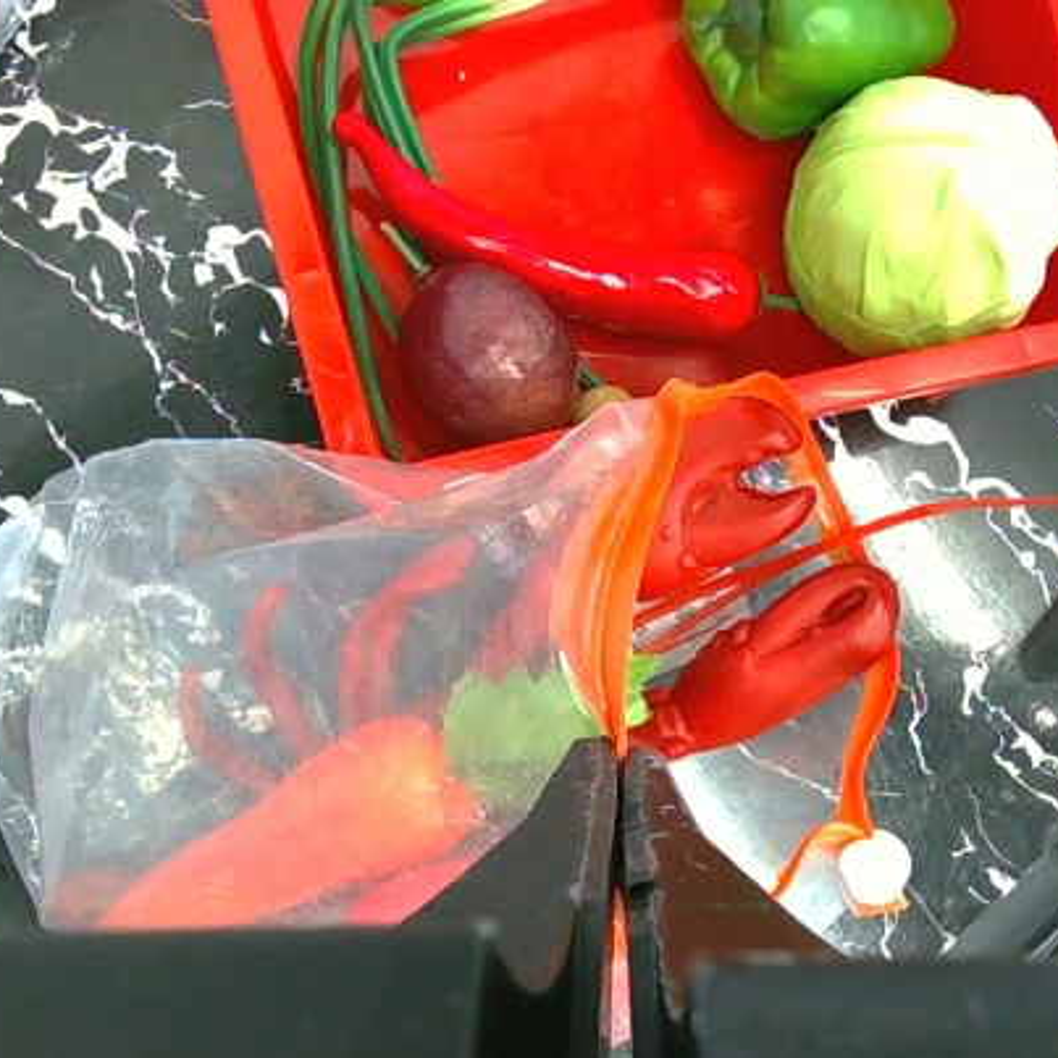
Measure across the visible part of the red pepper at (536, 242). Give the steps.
Physical size: about 14.2 cm
Opposite edges: (372, 180), (750, 324)
Apparent size = sqrt((750 - 372)^2 + (324 - 180)^2) = 404 px
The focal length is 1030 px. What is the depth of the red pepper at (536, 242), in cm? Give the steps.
Depth = focal length * physical size / apparent size = 1030 * 14.2 / 404 = 36.2 cm
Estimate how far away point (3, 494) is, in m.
0.35
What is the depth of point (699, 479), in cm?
28.7
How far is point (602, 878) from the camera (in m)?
0.10
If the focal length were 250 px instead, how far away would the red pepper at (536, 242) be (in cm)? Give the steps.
Depth = focal length * physical size / apparent size = 250 * 14.2 / 404 = 8.8 cm
